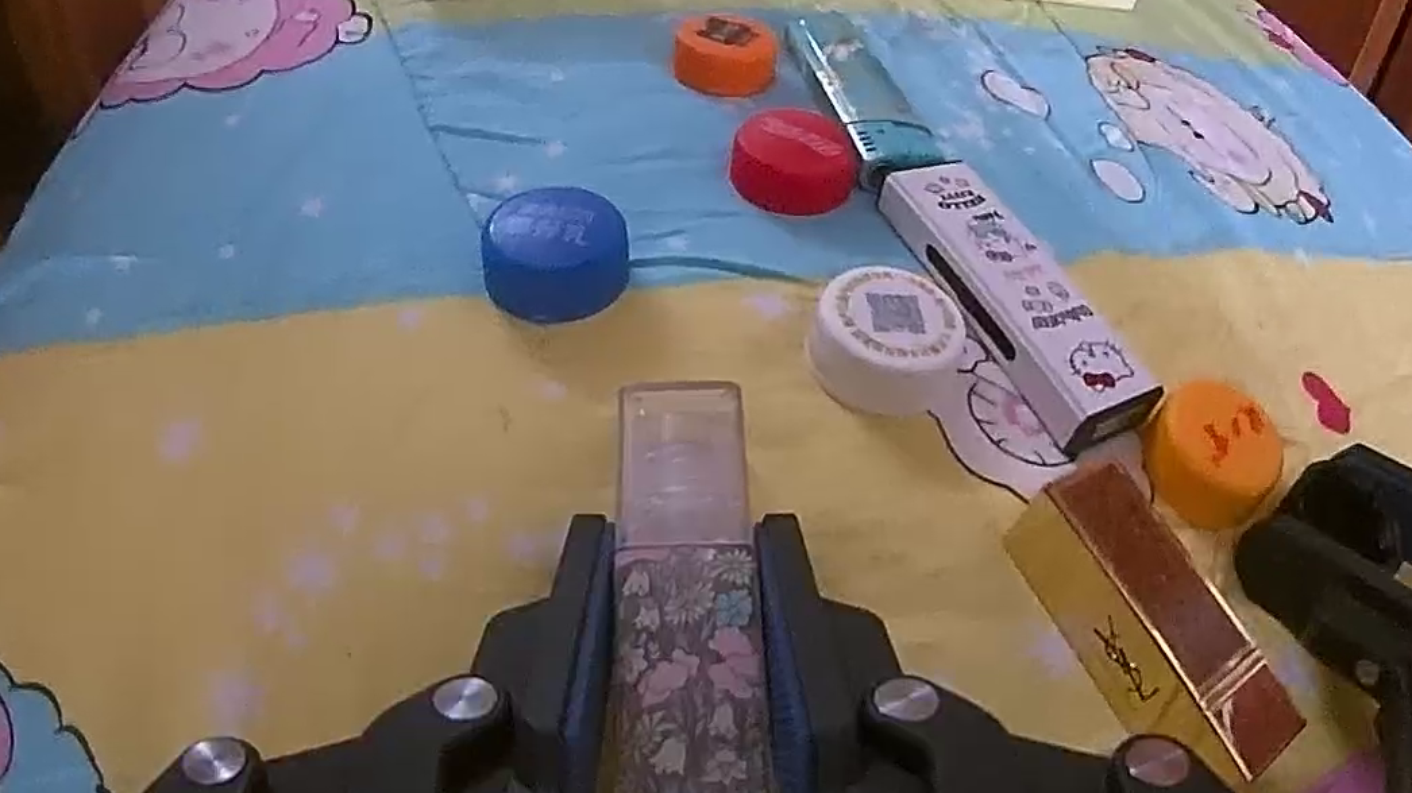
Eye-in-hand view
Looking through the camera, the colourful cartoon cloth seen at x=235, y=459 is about 5.2 inches away.
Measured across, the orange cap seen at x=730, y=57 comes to 1.1 inches.
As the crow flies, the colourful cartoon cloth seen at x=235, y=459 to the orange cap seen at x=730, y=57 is 6.3 inches.
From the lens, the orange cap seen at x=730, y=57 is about 8.6 inches away.
